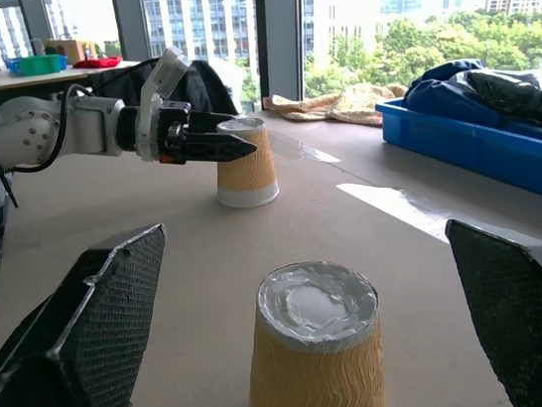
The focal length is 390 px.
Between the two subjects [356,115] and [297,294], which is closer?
[297,294]

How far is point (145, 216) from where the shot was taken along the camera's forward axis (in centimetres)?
42.7

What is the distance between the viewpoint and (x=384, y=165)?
1.676 feet

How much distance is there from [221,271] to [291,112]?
0.485 metres

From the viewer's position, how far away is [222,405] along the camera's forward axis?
0.221m

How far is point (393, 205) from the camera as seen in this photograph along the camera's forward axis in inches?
16.28

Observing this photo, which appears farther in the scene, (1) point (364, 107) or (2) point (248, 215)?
(1) point (364, 107)

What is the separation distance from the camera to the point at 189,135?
385 millimetres

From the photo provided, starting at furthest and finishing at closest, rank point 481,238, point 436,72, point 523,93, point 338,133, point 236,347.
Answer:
point 338,133 > point 436,72 > point 523,93 > point 236,347 > point 481,238

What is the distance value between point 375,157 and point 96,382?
51.3 centimetres

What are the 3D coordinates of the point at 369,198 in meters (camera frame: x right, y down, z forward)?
(0.109, -0.006, 0.433)

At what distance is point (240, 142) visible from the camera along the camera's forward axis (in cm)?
39.1

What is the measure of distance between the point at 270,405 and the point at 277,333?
40 millimetres

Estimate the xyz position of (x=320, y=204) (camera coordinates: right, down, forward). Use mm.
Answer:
(54, 2, 427)

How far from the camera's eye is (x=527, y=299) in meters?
0.072

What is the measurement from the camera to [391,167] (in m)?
0.506

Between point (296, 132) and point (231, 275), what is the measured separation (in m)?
0.399

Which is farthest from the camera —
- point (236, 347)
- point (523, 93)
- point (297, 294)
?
point (523, 93)

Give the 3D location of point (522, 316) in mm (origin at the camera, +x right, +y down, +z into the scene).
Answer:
(47, 21, 73)

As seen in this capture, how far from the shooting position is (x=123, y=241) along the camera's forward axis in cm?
8.3

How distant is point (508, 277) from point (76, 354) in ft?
0.259

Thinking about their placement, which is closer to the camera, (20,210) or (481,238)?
(481,238)

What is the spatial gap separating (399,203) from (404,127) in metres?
0.168
